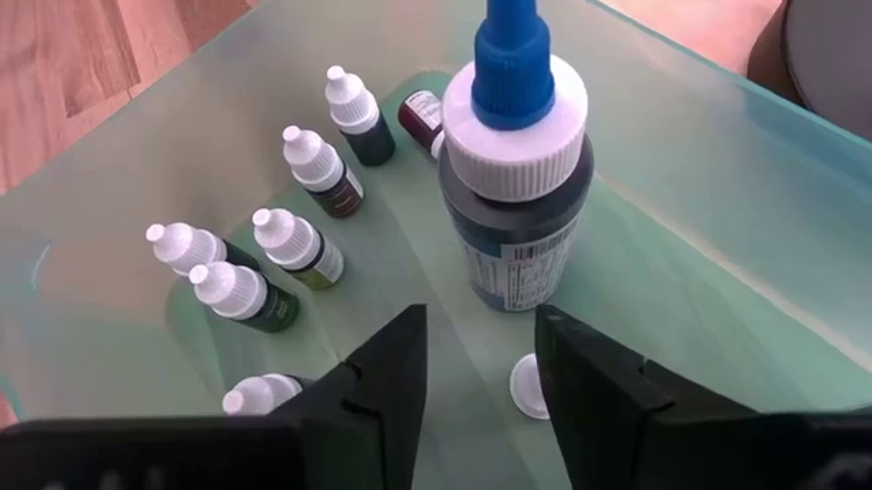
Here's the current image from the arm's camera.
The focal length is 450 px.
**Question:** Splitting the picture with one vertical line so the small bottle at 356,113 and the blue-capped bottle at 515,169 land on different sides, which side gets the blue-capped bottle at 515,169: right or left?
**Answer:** right

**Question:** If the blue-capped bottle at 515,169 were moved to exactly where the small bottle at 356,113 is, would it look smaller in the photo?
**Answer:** yes

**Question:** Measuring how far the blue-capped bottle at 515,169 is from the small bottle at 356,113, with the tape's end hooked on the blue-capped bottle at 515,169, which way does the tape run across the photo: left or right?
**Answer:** left

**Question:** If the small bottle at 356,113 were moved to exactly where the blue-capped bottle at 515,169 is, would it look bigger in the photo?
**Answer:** yes

